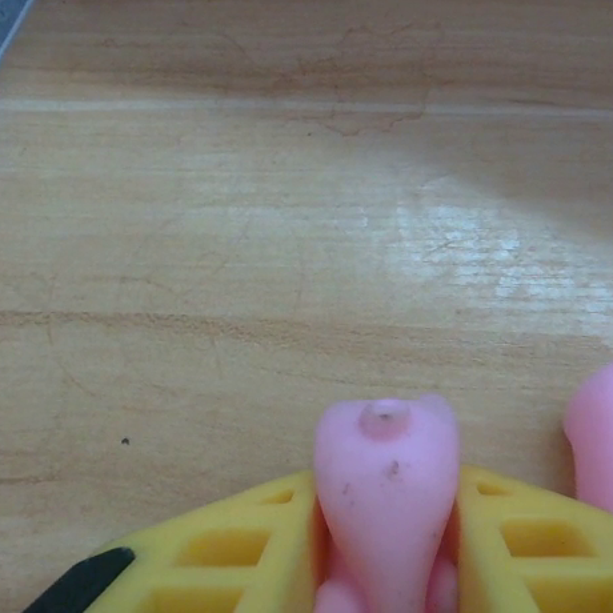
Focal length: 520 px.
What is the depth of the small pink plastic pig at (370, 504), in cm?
7.5
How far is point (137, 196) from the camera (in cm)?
14.5
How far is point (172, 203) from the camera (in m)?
0.14
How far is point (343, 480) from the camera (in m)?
0.07
